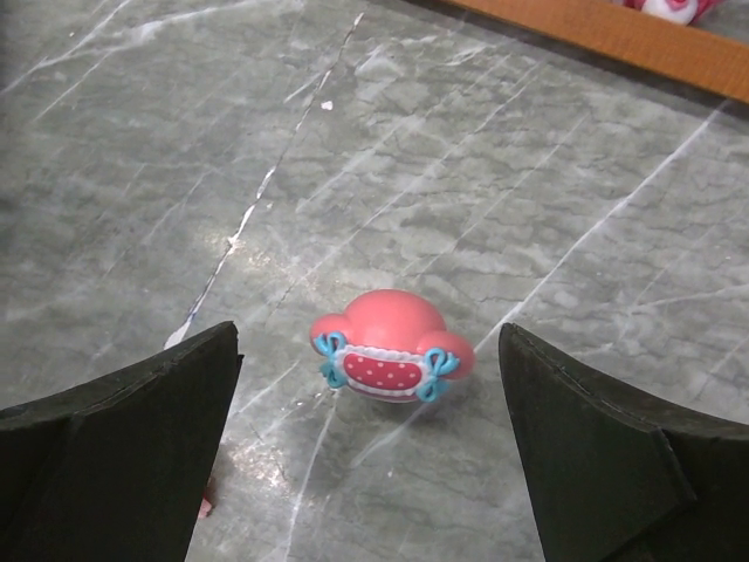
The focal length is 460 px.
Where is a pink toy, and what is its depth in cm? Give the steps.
Pixel: (392, 345)
Opposite edges: (311, 345), (468, 345)
Span in the image = 468 - 311 = 157 px
Physical span ≈ 5.3 cm
Distance from the camera = focal length * physical span / span in the image = 460 * 5.3 / 157 = 15.5 cm
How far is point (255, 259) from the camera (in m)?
0.219
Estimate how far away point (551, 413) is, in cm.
10.2
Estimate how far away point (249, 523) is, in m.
0.188
